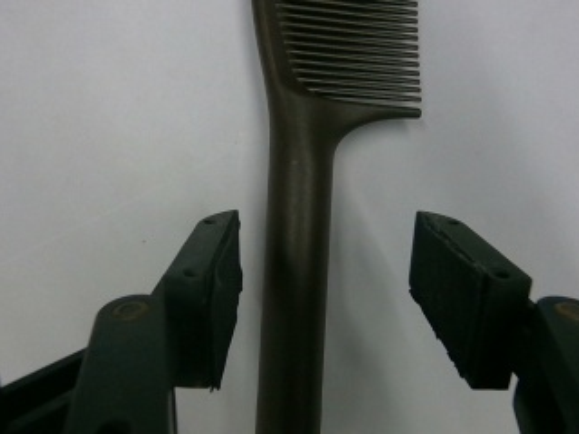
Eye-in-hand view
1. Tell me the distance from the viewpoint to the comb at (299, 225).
Maybe 3.7 in.
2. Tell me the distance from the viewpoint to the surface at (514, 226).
Maybe 5.0 in.
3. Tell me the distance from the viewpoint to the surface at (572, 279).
Maybe 5.0 in.
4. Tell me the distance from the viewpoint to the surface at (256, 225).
Maybe 4.9 in.
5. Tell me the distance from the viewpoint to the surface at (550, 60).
Maybe 4.9 in.
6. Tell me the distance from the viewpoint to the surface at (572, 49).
Maybe 4.9 in.
